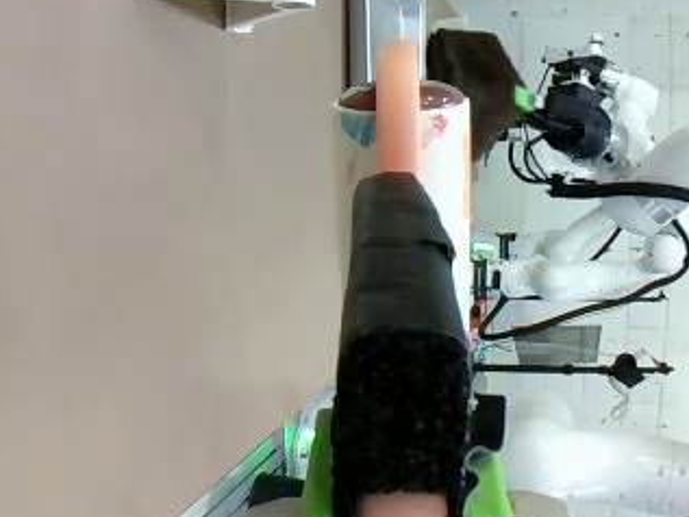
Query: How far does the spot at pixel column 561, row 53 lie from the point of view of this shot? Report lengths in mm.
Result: I'd estimate 4069 mm.
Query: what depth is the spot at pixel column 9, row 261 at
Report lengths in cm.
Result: The camera is 33.9 cm from the spot at pixel column 9, row 261.
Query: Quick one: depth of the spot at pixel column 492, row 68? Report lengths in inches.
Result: I'd say 36.3 in.
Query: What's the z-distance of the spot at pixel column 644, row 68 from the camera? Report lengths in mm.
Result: I'd say 3920 mm.
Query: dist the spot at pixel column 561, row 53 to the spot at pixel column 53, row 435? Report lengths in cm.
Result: roughly 410.2 cm
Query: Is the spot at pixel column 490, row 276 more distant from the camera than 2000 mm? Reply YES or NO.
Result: YES
